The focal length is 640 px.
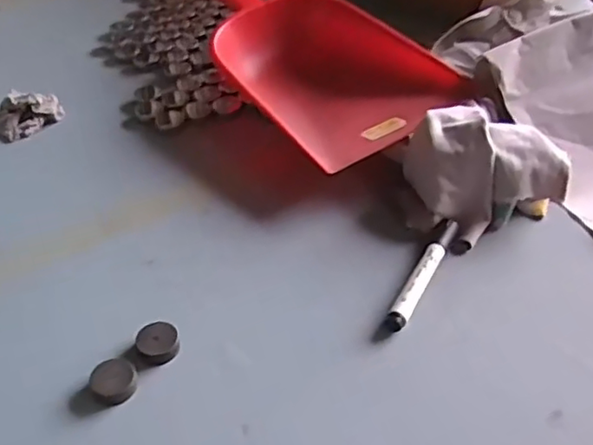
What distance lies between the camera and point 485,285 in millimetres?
554

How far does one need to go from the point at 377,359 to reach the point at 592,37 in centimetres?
47.2

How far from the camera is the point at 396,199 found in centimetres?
63.8

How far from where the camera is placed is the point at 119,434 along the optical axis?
45.0cm

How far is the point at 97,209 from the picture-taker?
64.5 cm

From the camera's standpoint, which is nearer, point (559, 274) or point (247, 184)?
point (559, 274)

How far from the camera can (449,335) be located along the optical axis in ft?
1.681

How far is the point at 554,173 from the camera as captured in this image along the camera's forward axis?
0.614 meters

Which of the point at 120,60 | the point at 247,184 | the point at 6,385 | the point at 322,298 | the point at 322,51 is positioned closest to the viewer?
the point at 6,385

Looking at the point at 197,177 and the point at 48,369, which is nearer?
the point at 48,369

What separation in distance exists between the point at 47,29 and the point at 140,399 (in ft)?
2.283

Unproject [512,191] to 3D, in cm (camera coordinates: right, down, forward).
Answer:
(20.2, -2.9, 60.9)

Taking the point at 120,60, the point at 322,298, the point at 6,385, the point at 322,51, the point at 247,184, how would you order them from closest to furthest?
the point at 6,385
the point at 322,298
the point at 247,184
the point at 322,51
the point at 120,60

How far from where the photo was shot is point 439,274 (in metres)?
0.558

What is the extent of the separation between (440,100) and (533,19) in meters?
0.205

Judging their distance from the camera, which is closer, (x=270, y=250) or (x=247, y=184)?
(x=270, y=250)

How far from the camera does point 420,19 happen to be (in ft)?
3.590

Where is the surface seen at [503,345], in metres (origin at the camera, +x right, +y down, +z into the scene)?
(0.160, 0.095, 0.506)

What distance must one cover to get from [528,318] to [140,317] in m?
0.318

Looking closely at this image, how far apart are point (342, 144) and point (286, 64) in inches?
7.27

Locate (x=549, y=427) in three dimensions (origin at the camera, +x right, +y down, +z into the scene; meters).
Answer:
(0.177, 0.144, 0.459)

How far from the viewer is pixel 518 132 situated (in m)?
0.632

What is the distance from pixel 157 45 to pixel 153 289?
450 millimetres
